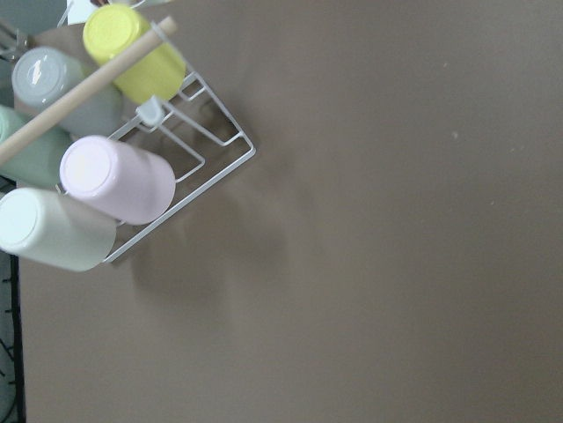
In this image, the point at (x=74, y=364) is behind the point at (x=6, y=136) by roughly 12 cm.
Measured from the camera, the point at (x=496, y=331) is 41 cm away.
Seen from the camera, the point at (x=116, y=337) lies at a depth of 47 cm.
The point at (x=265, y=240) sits 47 cm from the camera.
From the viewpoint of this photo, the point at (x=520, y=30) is 47 cm away.
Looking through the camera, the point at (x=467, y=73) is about 47 cm away.
